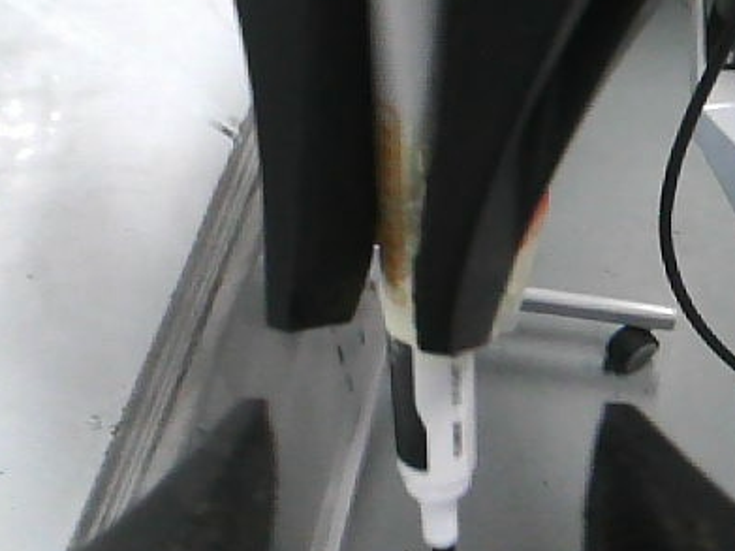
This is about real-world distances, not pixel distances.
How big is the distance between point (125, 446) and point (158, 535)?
185 mm

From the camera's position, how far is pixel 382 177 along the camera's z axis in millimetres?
133

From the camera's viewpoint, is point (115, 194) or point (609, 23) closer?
point (609, 23)

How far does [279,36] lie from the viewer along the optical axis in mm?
118

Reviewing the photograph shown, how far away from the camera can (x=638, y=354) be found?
3.729 ft

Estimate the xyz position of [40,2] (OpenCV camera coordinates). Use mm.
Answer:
(-96, -81, 278)

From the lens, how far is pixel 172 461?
0.861ft

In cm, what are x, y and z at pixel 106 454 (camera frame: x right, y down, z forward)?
(-6.9, 4.7, 25.7)

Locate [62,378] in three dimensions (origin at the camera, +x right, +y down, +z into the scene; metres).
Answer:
(-0.079, 0.027, 0.254)

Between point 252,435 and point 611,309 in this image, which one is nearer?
point 252,435

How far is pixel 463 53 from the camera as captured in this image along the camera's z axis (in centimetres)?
10.9

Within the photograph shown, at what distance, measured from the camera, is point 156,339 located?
10.80 inches

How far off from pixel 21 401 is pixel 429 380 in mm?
135

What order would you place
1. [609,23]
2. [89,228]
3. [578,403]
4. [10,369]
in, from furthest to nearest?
[578,403], [89,228], [10,369], [609,23]

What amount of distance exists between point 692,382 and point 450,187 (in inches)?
43.87

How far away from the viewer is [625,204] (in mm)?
1327

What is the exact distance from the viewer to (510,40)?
106mm

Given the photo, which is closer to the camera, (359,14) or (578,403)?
(359,14)

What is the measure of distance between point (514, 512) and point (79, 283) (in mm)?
897

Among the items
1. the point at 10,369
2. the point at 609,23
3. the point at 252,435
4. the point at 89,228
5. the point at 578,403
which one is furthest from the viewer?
the point at 578,403

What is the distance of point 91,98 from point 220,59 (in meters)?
0.054

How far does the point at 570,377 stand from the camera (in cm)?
116.5
